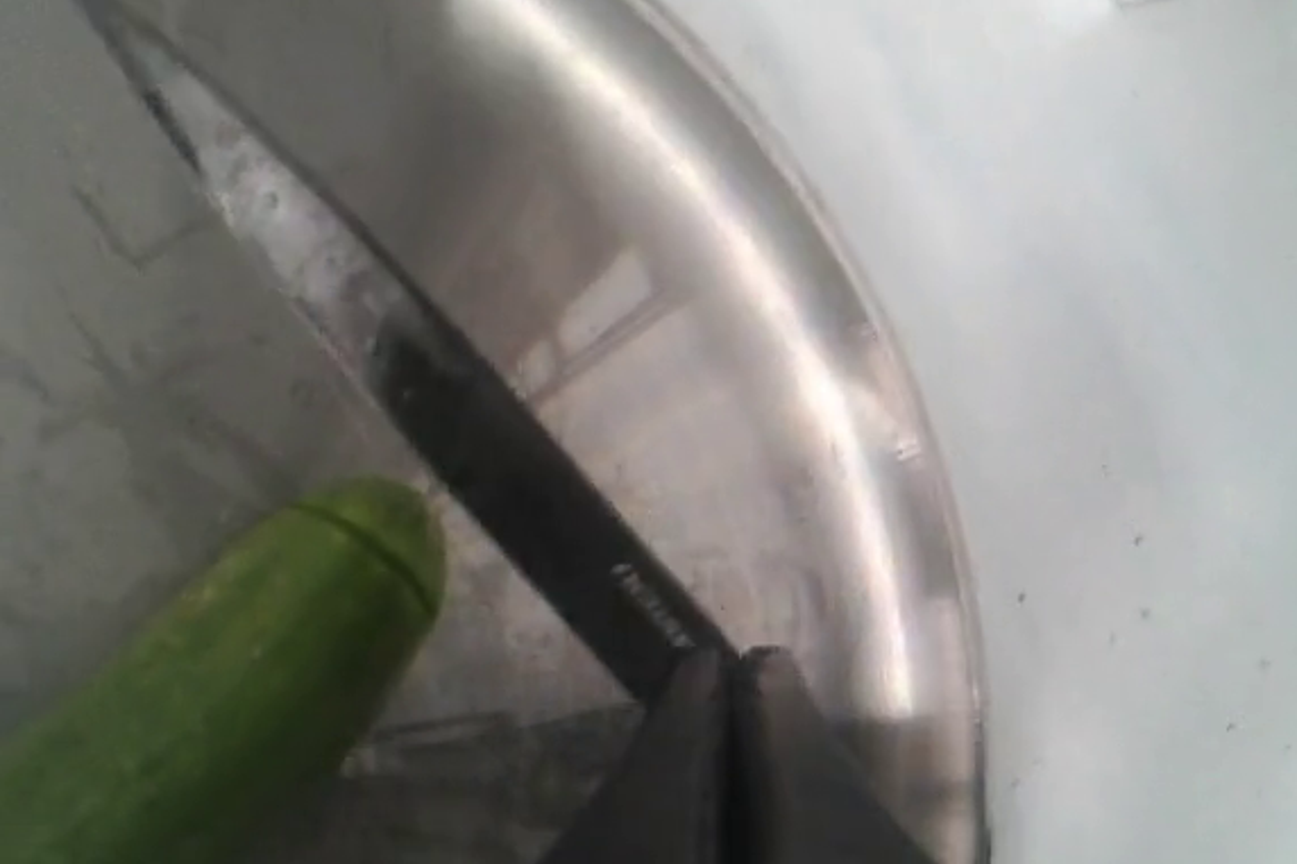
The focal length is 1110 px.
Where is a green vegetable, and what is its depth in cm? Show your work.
Location: (212, 722)
Endpoints: (112, 663), (262, 815)
Apparent size = sqrt((262 - 112)^2 + (815 - 663)^2) = 214 px
Real size ≈ 2.4 cm
Depth = focal length * real size / apparent size = 1110 * 2.4 / 214 = 12.4 cm
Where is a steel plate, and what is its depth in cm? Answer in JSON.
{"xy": [744, 257], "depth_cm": 19.2}
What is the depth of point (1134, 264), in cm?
27.1
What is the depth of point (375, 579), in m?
0.137
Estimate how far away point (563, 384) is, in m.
0.176
